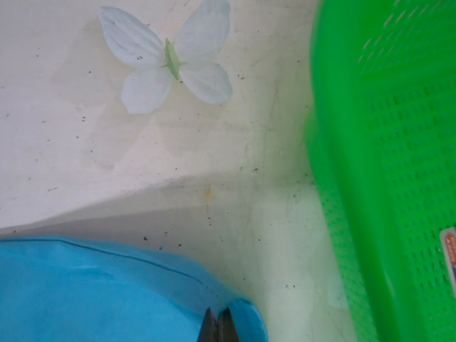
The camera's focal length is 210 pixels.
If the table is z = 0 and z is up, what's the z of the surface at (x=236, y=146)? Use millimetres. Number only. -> 0
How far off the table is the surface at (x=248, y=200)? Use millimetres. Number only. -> 0
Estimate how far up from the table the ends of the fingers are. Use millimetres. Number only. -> 76
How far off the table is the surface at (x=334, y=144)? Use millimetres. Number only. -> 95
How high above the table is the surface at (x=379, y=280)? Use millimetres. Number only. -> 97
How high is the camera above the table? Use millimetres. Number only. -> 171
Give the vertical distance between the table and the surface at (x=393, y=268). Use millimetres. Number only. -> 98
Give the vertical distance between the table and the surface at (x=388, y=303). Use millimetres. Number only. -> 98
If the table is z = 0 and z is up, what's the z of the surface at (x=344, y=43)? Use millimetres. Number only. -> 96
